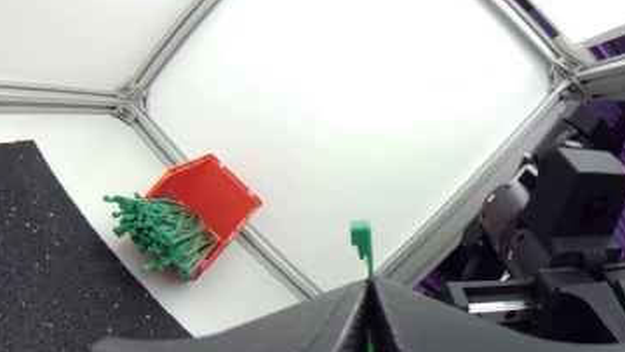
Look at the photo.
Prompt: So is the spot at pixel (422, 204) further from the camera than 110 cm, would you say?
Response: No.

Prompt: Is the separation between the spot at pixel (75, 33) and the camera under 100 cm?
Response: Yes.

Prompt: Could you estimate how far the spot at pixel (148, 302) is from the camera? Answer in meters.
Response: About 0.483 m.

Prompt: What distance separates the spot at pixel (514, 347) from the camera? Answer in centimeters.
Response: About 4.5 cm.

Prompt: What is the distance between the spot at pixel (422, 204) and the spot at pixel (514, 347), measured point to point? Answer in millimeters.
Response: About 795 mm.

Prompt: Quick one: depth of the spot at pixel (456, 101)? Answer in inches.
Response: About 30.6 in.

